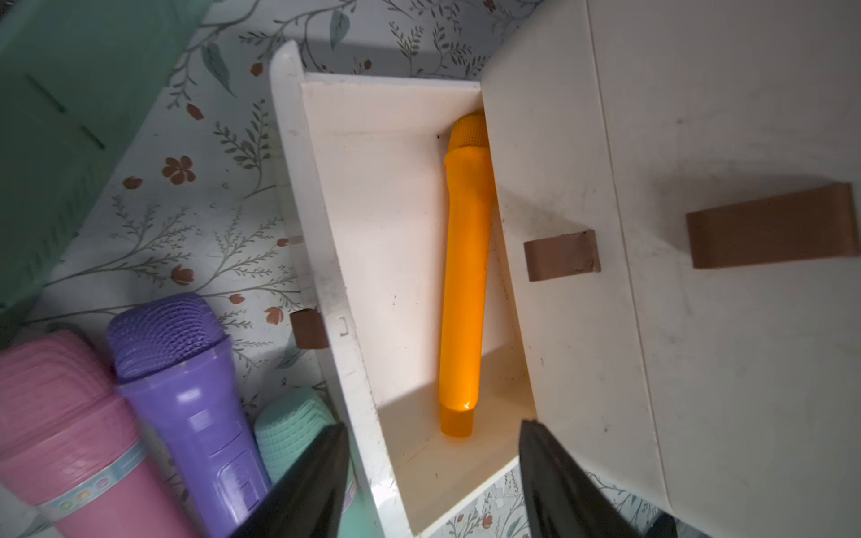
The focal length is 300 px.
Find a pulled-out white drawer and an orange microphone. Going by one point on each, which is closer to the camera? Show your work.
Pulled-out white drawer: pixel (326, 262), depth ≈ 15.1 cm
Orange microphone: pixel (463, 280), depth ≈ 23.6 cm
Depths: 15.1 < 23.6
Answer: pulled-out white drawer
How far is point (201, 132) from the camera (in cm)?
19.1
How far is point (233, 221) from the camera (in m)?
0.196
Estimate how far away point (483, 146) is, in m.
0.228
